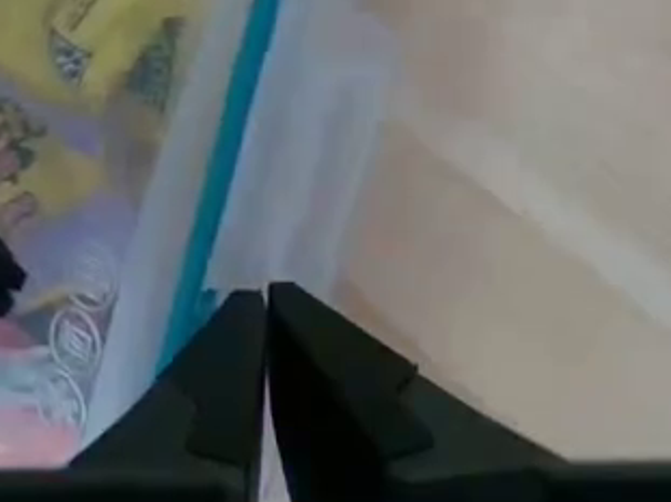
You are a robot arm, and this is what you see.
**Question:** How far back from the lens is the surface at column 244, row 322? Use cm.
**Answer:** 8.7 centimeters

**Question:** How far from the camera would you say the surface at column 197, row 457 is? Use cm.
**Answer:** 5.8 centimeters

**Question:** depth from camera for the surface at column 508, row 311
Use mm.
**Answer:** 155 millimeters

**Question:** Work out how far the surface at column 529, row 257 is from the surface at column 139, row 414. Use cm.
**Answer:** 10.5 centimeters

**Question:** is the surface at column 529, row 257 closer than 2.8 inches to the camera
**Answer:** No

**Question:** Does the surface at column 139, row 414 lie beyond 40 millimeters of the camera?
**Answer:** Yes

